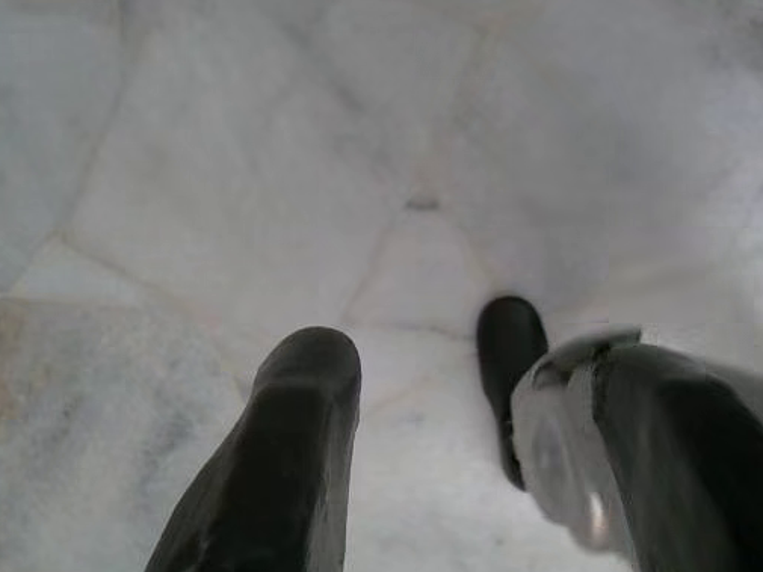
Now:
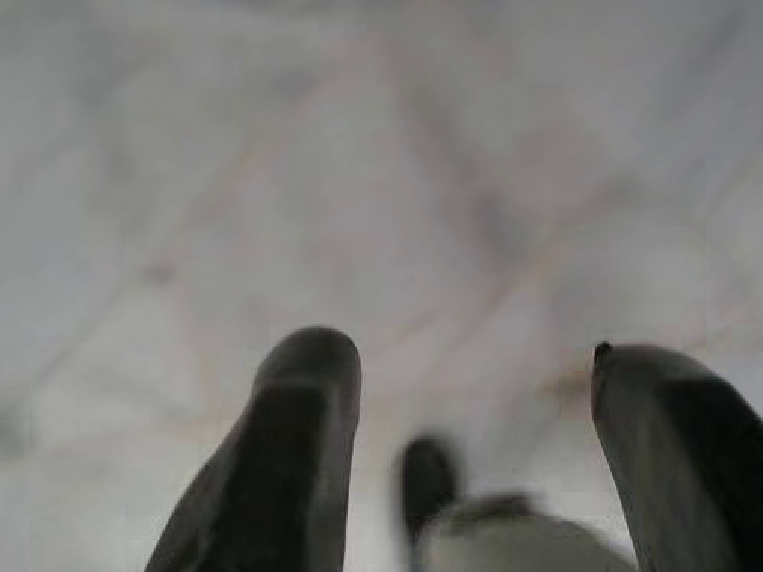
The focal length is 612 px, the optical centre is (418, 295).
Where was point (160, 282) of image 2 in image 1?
[424, 211]
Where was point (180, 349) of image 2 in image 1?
[468, 274]
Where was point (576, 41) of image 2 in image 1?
out of view
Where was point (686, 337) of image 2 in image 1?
out of view
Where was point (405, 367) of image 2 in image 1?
[710, 234]
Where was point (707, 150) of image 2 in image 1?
out of view
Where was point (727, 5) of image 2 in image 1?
out of view
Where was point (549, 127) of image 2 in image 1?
out of view
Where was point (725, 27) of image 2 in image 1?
out of view
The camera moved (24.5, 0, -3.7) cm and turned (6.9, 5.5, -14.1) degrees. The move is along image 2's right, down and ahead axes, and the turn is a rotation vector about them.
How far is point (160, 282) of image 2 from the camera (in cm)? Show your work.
In image 1: (424, 211)
Lens distortion: small
Corrected for the turn = (424, 211) rotated by (-6.9, -5.5, 14.1) degrees = (377, 281)
Shift in x = 377 - 160 = 217 px
Pixels from centre = 377 - 418 = -41 px
Depth = (focal length · move right - pixels from centre · move ahead) / shift = (612 · 24.5 - (-41) · (-3.7)) / 217 = (14994 - 151.7) / 217 = 14842.3 / 217 = 68.4 cm
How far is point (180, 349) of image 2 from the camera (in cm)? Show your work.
In image 1: (468, 274)
Lens distortion: small
Corrected for the turn = (468, 274) rotated by (-6.9, -5.5, 14.1) degrees = (404, 353)
Shift in x = 404 - 180 = 224 px
Pixels from centre = 404 - 418 = -14 px
Depth = (focal length · move right - pixels from centre · move ahead) / shift = (612 · 24.5 - (-14) · (-3.7)) / 224 = (14994 - 51.8) / 224 = 14942.2 / 224 = 66.7 cm
